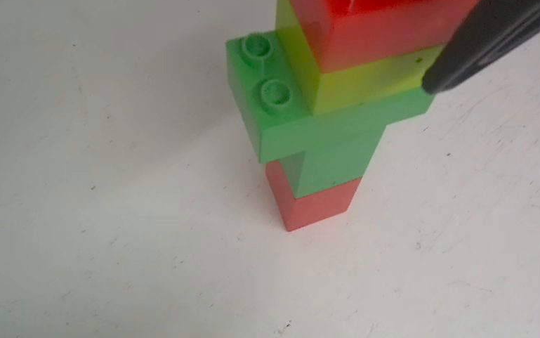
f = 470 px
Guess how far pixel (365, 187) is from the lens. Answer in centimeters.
23.9
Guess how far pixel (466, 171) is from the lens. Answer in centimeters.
24.5
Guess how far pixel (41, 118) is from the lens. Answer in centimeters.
24.8
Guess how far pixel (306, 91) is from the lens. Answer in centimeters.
13.9
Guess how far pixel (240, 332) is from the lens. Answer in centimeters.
20.7
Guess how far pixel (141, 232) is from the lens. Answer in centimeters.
22.5
